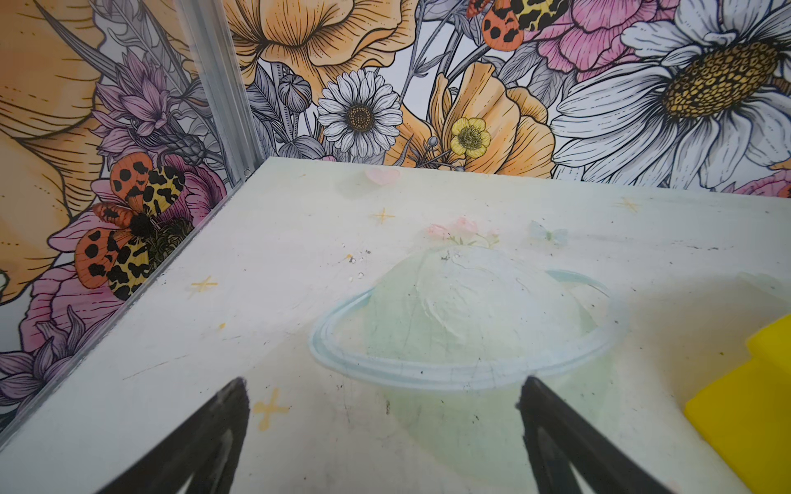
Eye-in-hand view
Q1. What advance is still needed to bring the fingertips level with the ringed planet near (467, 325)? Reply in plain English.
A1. It's 11.7 centimetres.

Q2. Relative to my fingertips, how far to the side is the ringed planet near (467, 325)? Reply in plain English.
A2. I'd say 7.1 centimetres to the right.

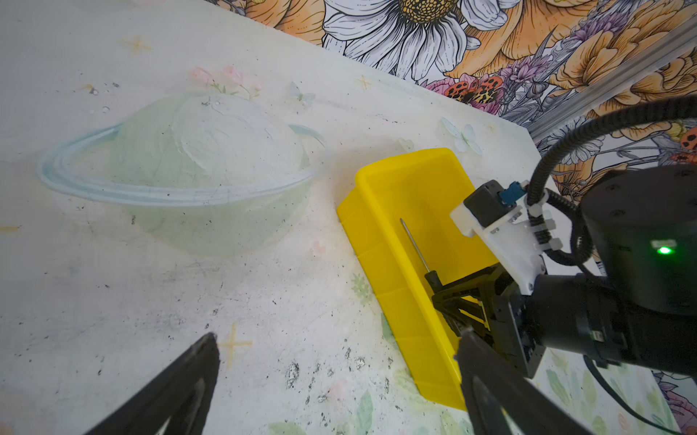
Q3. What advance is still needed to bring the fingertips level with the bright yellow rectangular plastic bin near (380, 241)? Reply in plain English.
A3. It's 14.9 centimetres.

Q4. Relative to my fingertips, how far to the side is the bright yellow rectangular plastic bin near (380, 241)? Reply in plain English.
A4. I'd say 4.3 centimetres to the right.

